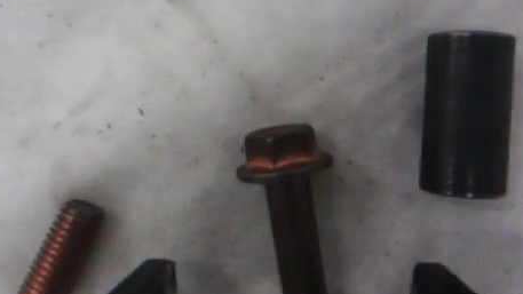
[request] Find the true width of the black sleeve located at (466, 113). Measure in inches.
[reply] 0.7 in
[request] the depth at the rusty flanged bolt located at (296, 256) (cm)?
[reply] 11.9 cm
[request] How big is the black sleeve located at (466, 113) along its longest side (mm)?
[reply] 34 mm
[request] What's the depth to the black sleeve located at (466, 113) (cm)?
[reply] 11.4 cm
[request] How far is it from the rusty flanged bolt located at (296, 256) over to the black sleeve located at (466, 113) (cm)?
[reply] 4.6 cm
